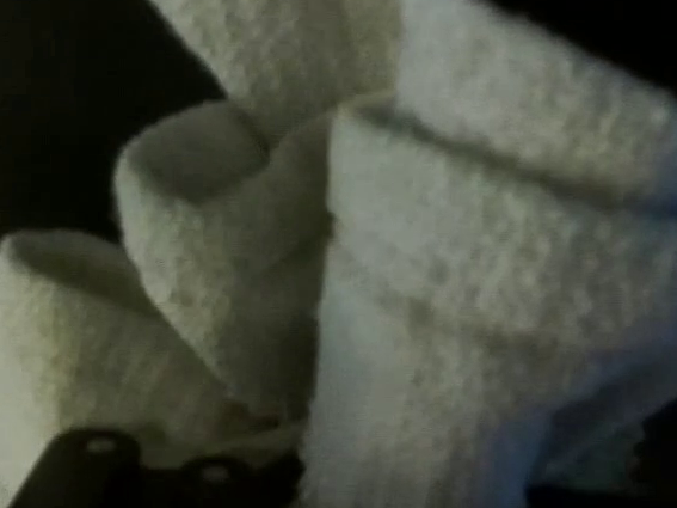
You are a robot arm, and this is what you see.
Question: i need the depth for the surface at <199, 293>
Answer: It's roughly 132 mm from the lens.

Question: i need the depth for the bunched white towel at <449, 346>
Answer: It's roughly 115 mm from the lens.

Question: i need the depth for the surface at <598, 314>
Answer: It's roughly 113 mm from the lens.

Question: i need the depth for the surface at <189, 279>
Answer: It's roughly 130 mm from the lens.

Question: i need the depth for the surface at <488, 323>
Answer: It's roughly 113 mm from the lens.

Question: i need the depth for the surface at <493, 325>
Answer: It's roughly 113 mm from the lens.

